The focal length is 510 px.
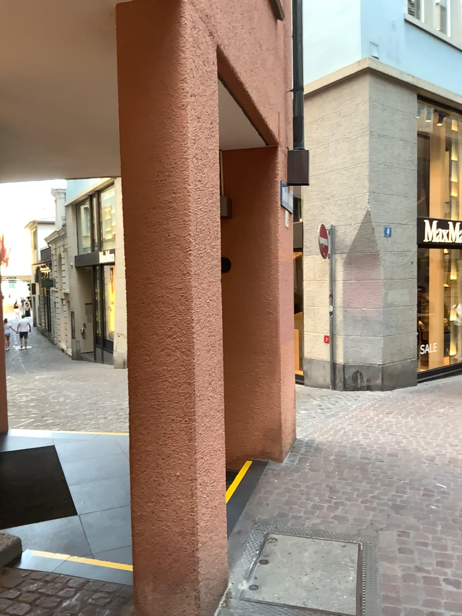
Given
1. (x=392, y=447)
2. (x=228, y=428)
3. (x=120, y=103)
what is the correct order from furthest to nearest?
(x=392, y=447) → (x=228, y=428) → (x=120, y=103)

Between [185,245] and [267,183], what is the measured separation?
7.83 feet

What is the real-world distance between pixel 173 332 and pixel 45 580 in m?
1.56

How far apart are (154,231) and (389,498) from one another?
278 cm

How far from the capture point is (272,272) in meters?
4.40

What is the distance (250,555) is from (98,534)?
116 centimetres

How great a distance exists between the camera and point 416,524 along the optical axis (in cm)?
328

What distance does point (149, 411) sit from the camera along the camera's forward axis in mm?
2096

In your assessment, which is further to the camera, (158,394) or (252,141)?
(252,141)

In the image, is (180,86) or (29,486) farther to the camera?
(29,486)

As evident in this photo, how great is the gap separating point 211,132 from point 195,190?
289mm

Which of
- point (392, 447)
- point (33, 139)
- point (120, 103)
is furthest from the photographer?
point (392, 447)

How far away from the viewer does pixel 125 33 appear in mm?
2025

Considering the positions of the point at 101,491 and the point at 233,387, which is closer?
the point at 101,491

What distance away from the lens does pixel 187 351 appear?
215 cm

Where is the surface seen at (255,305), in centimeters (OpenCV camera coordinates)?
(22, 4, 446)

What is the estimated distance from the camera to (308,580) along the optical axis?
2.63m

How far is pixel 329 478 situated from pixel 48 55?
3.47 metres

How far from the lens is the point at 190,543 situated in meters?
2.12

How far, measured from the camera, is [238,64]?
3.04 metres

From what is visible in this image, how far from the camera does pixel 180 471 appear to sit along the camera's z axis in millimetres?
2129

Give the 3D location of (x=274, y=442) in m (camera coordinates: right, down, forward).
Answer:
(0.39, 1.25, 4.52)

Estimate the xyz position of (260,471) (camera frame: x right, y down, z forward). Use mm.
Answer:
(245, 1396, 4207)
